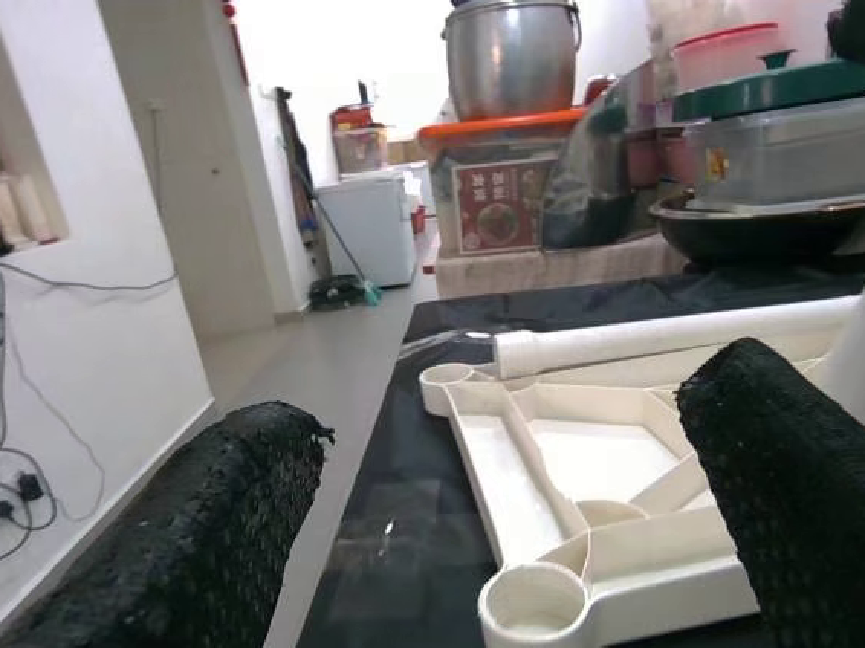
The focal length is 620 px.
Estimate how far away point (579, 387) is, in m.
0.530
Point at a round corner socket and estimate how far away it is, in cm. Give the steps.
Pixel: (532, 607)
Opposite edges: (485, 639), (589, 618)
Size in the image = sqrt((589 - 485)^2 + (639 - 618)^2) = 106 px
True size ≈ 4.8 cm
Distance from the camera = focal length * true size / size in the image = 620 * 4.8 / 106 = 28.1 cm
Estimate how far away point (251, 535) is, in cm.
7.5
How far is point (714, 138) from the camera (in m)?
1.037
